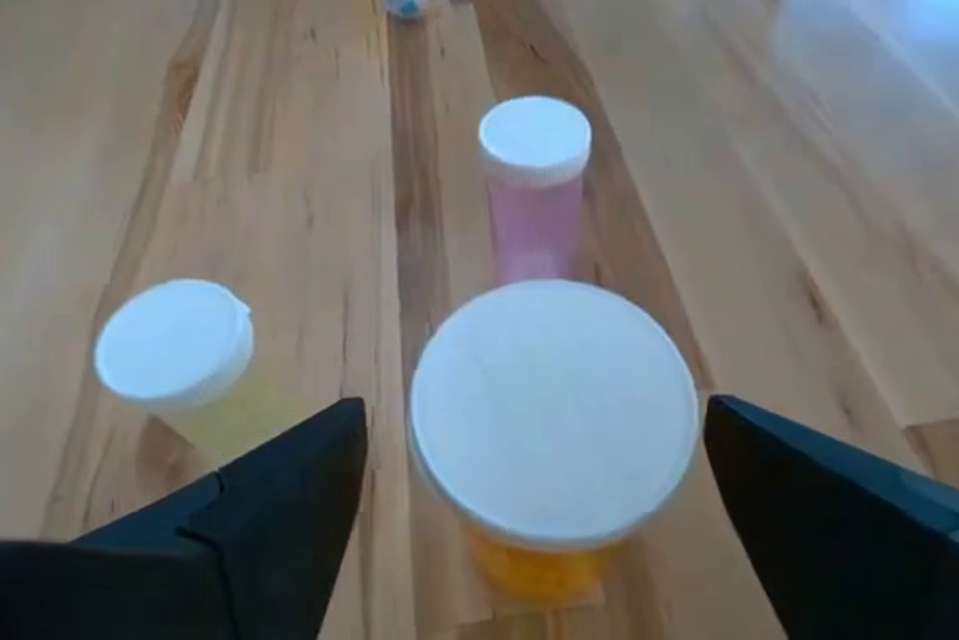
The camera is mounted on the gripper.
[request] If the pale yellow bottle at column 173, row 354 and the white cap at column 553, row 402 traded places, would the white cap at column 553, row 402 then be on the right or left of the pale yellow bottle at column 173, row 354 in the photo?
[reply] left
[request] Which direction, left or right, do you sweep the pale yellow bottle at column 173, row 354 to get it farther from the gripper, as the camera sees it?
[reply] left
